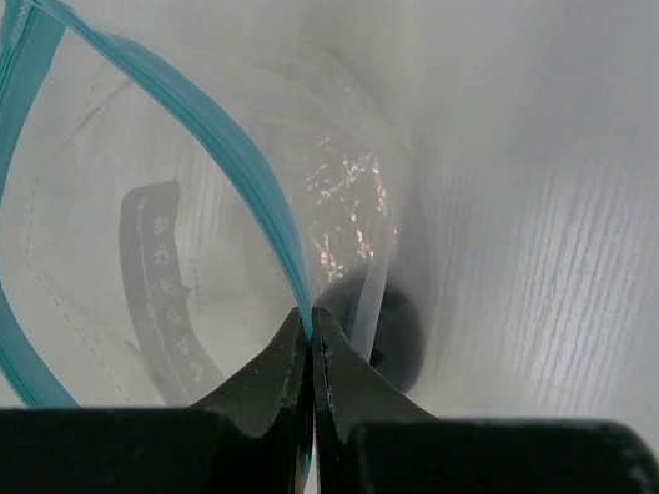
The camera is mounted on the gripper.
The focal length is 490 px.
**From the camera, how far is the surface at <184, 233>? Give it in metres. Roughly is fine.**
0.29 metres.

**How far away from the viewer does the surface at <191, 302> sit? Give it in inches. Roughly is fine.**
12 inches.

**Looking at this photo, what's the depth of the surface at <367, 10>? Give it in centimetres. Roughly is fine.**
24 centimetres.

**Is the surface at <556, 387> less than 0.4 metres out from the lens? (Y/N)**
Y.

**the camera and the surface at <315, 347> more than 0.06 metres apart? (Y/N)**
Y.

